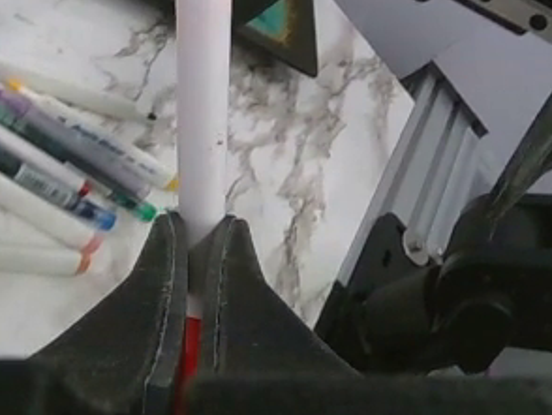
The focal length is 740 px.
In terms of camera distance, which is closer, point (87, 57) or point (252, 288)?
point (252, 288)

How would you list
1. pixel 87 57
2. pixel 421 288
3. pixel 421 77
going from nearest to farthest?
pixel 87 57 < pixel 421 288 < pixel 421 77

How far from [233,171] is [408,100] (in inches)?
10.01

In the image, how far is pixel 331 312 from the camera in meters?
0.491

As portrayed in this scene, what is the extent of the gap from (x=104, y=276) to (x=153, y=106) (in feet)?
0.387

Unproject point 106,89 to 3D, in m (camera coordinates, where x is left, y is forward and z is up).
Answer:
(0.100, 0.422, 0.069)

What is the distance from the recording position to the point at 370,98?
62.2 cm

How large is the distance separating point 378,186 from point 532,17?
0.345 m

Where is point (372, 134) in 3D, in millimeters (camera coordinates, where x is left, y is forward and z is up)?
(-79, 605, 61)

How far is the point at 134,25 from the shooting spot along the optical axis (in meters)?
0.456

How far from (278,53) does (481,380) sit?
0.497 m

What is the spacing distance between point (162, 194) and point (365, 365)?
0.170 meters

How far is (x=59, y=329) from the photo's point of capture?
1.152 feet

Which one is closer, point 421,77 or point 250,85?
point 250,85

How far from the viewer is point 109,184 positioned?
0.390 metres

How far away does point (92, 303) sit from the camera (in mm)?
368

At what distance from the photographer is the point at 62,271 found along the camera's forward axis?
1.166 ft

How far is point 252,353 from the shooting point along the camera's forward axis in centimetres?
8.3

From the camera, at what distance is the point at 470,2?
0.252 metres

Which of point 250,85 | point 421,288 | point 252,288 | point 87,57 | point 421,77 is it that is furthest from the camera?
point 421,77

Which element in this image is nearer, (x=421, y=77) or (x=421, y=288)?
(x=421, y=288)

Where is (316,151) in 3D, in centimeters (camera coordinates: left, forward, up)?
(-2.9, 54.2, 4.2)

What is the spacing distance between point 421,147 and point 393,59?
0.363ft
